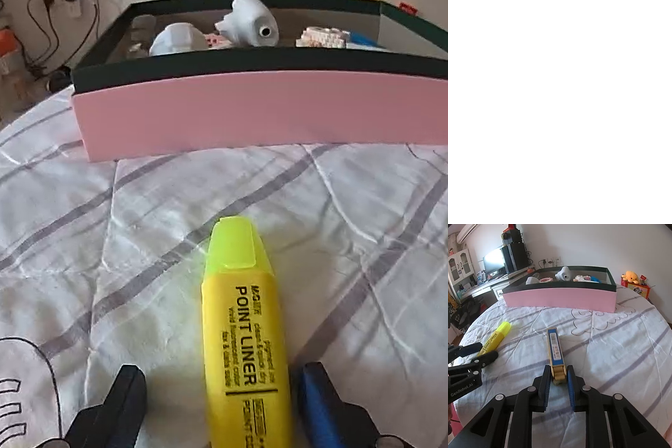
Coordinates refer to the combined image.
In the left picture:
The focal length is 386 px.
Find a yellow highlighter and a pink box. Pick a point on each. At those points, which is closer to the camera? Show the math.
Yellow highlighter: pixel (246, 357), depth ≈ 10.2 cm
Pink box: pixel (290, 114), depth ≈ 19.7 cm
Depths: 10.2 < 19.7
Closer: yellow highlighter
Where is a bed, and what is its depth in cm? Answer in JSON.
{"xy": [27, 252], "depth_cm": 16.1}
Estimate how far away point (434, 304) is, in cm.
13.1
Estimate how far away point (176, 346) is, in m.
0.127
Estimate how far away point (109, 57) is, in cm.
23.1
